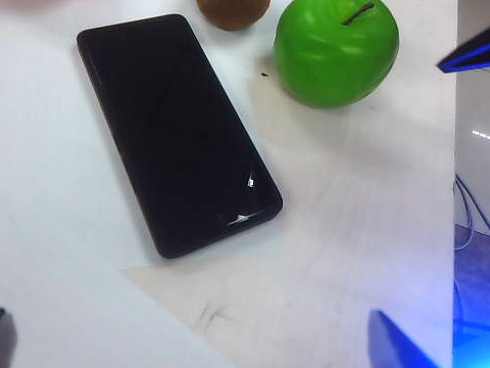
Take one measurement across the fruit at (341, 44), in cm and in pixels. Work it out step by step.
True span ≈ 7.7 cm
Opposite edges: (275, 44), (397, 44)
Span in the image = 397 - 275 = 122 px
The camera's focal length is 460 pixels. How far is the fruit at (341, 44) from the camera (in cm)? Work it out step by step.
Distance = focal length · true span / span in the image = 460 · 7.7 / 122 = 29.0 cm
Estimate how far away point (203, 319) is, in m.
0.247
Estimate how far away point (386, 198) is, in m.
0.310
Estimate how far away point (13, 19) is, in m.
0.323
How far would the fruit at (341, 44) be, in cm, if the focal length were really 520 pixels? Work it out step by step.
Distance = focal length · true span / span in the image = 520 · 7.7 / 122 = 32.8 cm
